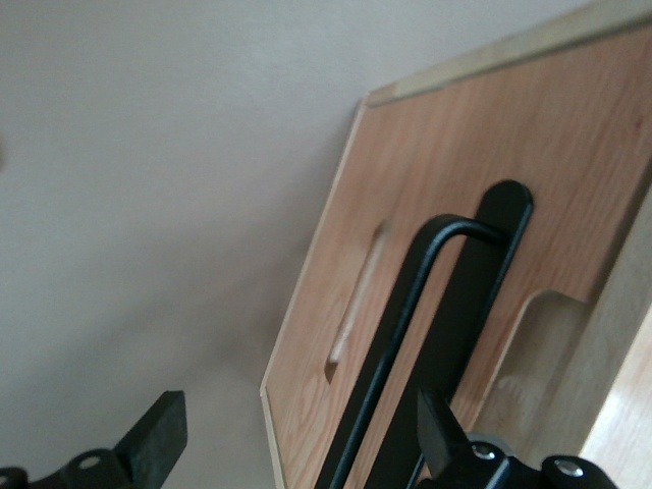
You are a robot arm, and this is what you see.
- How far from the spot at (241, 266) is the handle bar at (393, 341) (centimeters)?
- 25.4 cm
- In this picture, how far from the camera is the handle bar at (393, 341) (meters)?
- 0.169 m
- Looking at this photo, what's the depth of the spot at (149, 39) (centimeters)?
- 32.8 cm
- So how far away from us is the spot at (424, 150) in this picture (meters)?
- 0.246 m
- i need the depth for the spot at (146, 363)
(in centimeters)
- 39.3 cm
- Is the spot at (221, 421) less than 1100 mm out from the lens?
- Yes
